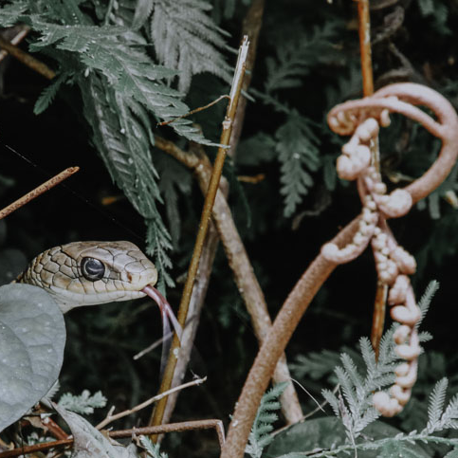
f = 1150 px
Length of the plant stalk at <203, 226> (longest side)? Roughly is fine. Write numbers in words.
fourteen centimetres
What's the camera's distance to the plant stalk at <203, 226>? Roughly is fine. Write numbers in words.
forty centimetres
